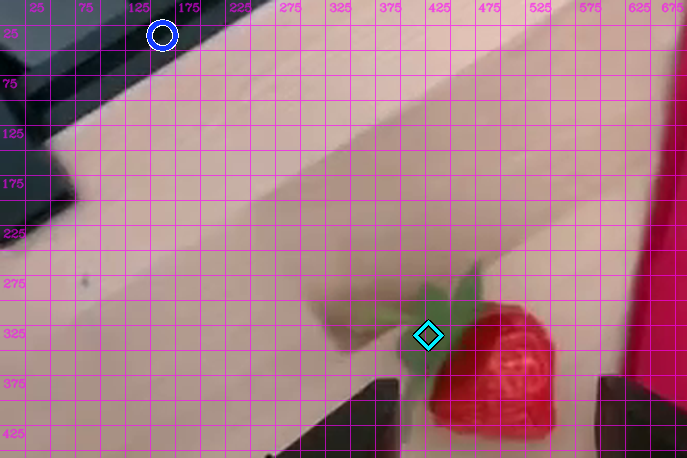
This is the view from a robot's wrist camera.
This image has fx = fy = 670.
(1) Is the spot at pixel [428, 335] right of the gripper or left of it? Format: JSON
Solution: {"value": "left"}
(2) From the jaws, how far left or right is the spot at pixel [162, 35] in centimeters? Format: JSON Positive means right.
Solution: {"right_cm": -8.2}
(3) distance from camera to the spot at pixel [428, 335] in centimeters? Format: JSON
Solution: {"value_cm": 14.8}
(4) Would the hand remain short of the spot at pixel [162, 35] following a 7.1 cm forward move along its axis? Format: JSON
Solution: {"value": true}
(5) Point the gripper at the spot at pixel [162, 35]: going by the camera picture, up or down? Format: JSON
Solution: {"value": "up"}
